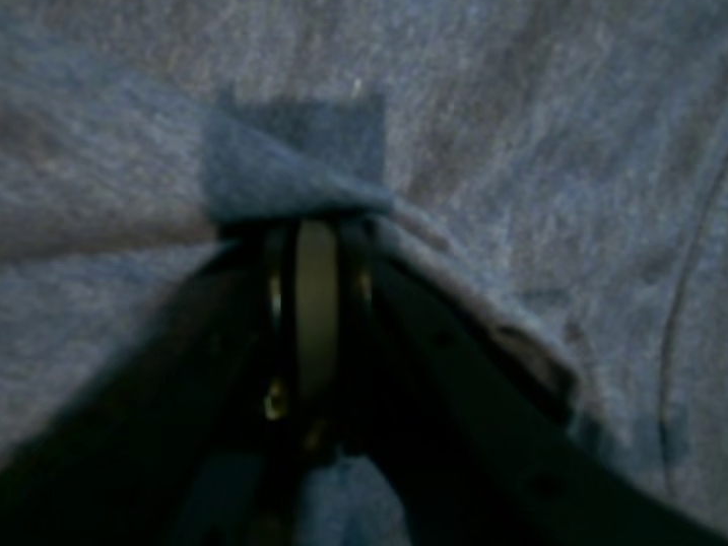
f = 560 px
please estimate depth for the point at (x=442, y=37)
[inches] Digits only.
Answer:
4.6
How far away from the viewer does the point at (x=14, y=435) sit? [inches] Digits only.
Answer:
3.5
Are the camera and the point at (x=319, y=180) separated by more than 2 in?
Answer:
Yes.
what is distance of the point at (x=55, y=184) to the camera
[inches] Digits only.
Answer:
3.4
